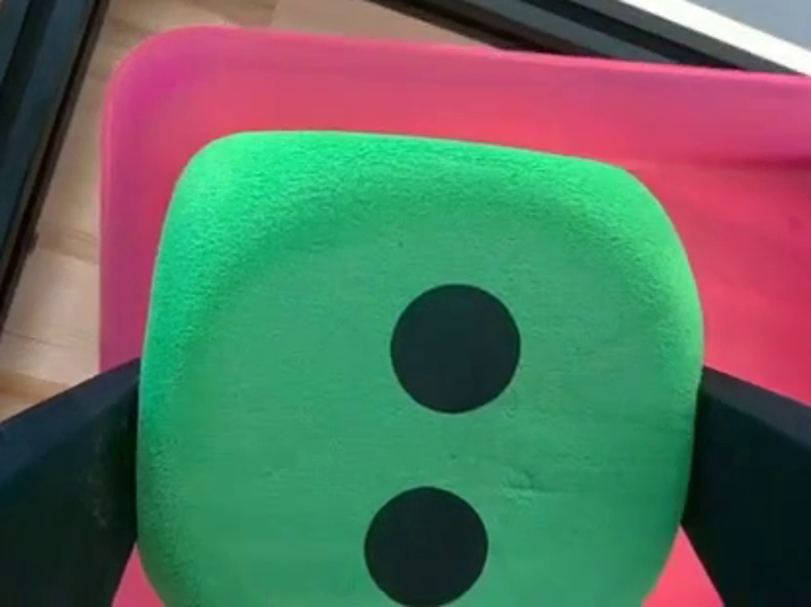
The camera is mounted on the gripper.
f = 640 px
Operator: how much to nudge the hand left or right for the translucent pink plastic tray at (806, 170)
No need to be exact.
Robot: Close to 154 mm right.
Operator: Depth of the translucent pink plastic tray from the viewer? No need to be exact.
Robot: The depth is 225 mm.
